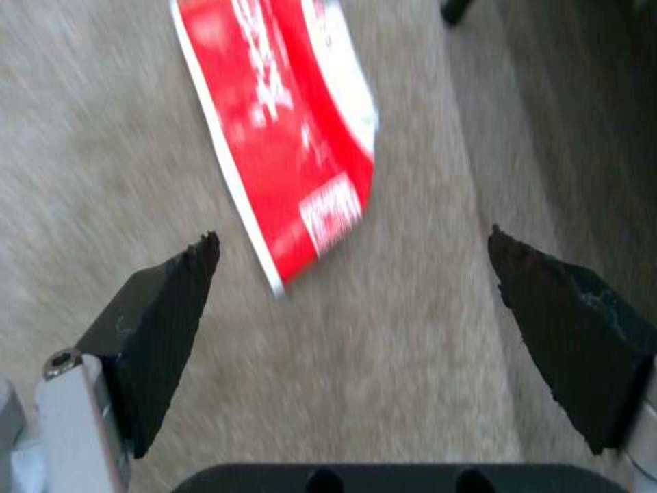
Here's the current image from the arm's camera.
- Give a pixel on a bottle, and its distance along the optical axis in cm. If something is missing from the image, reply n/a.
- n/a
- Is distance camera to pixel column 294, row 52 smaller than 10 centimetres? Reply YES or NO.
- NO
- Find the red packet. Give the pixel, then the depth in cm. If something is missing from the image, reply n/a.
- column 280, row 130, 22.8 centimetres
- I want to know how far the carpet @ column 383, row 357 is from the camera. If something is missing from the image, reply n/a.
- 24.3 centimetres
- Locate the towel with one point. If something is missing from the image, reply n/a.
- n/a
